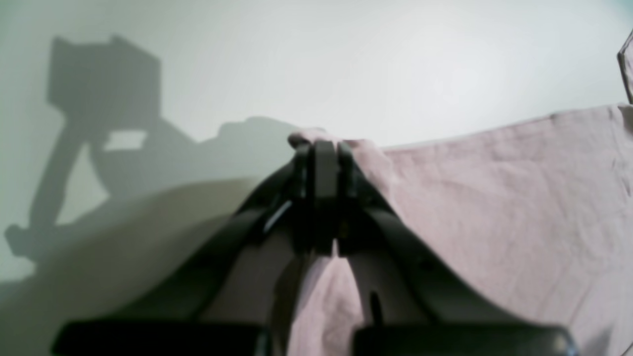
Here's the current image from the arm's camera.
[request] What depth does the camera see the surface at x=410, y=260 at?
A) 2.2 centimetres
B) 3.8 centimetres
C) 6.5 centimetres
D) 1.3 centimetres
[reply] C)
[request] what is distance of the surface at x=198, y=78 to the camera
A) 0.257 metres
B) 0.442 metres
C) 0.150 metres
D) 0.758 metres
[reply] C)
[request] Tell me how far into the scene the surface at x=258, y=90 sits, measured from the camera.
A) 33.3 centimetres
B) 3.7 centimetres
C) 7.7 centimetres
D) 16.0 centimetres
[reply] D)
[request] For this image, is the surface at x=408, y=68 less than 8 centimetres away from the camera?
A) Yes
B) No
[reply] B)
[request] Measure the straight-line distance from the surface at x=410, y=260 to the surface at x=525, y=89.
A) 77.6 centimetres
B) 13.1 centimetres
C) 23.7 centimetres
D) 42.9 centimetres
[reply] C)
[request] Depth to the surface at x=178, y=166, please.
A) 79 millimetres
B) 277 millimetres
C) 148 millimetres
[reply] C)
